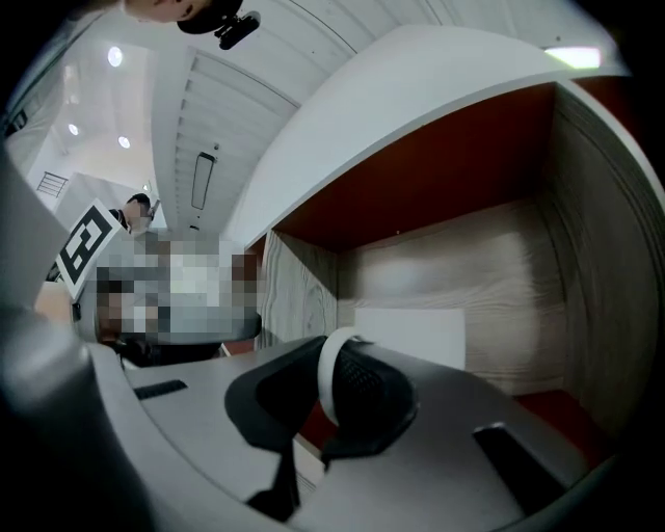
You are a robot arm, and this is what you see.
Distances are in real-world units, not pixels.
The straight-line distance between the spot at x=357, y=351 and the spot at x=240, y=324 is 8.8cm.
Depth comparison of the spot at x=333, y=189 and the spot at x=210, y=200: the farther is the spot at x=210, y=200.
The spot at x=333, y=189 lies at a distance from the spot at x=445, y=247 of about 14.6cm.
